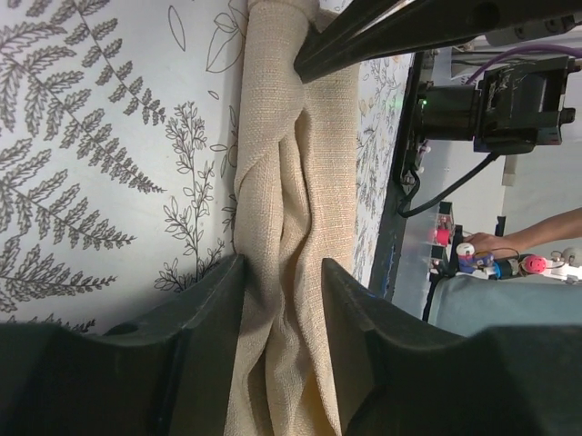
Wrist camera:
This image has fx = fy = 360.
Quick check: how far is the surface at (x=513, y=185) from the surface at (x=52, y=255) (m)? 3.003 metres
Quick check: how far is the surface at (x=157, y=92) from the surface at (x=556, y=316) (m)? 1.063 metres
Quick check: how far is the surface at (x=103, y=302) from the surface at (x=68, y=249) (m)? 0.020 metres
